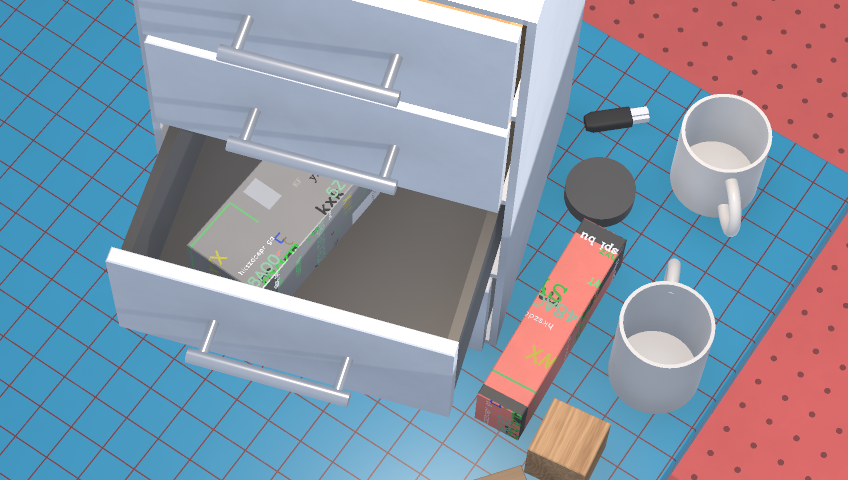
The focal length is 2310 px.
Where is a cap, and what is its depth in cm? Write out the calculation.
Location: (600, 191)
Opposite edges: (565, 183), (634, 199)
Span in the image = √((634 - 565)² + (199 - 183)²) = 71 px
Real span ≈ 5.9 cm
Distance from the camera = focal length × real span / span in the image = 2310 × 5.9 / 71 = 192.0 cm
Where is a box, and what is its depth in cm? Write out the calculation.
Location: (550, 329)
Opposite edges: (492, 426), (608, 230)
Span in the image = √((608 - 492)² + (426 - 230)²) = 228 px
Real span ≈ 18.5 cm
Distance from the camera = focal length × real span / span in the image = 2310 × 18.5 / 228 = 187.4 cm
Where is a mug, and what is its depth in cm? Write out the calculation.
Location: (720, 157)
Opposite edges: (700, 214), (738, 96)
Span in the image = √((738 - 700)² + (214 - 96)²) = 124 px
Real span ≈ 10.4 cm
Distance from the camera = focal length × real span / span in the image = 2310 × 10.4 / 124 = 193.7 cm
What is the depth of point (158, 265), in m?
1.629
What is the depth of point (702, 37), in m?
3.028
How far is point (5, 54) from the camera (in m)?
1.980
